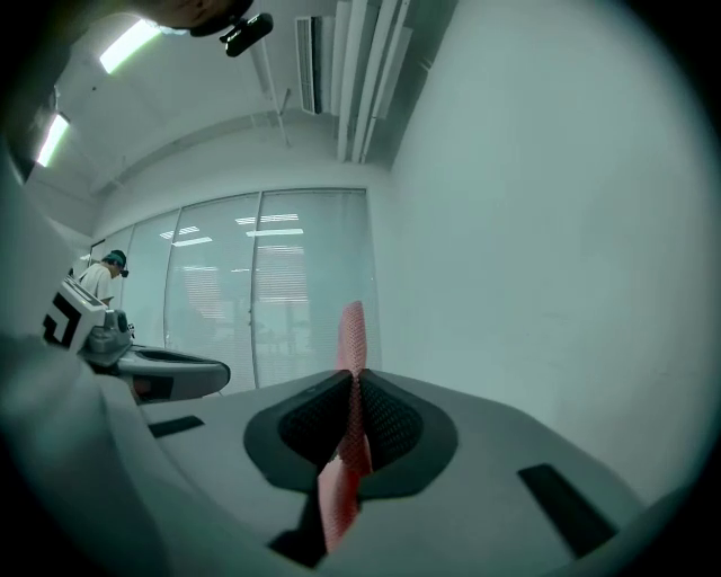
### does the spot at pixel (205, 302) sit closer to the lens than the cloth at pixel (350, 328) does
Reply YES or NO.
NO.

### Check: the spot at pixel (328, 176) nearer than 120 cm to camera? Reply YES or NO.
NO.

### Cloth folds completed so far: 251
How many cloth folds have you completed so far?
I have completed 251 cloth folds so far.

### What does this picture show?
A gripper holds a piece of pink textured material between its dark fingertips in a pale room with glass panels and ceiling lights.

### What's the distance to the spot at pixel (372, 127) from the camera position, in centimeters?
Around 120 cm.

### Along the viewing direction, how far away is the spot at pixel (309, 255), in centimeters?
Around 144 cm.

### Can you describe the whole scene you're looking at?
A grey gripper with black textured fingertips is pinching a thin pink piece of material in the foreground. Behind it are a plain pale wall and tall glass panels with blinds, with pipes and bright lights overhead. On the left, a person in a white top stands near another grey device with a black-and-white marker.

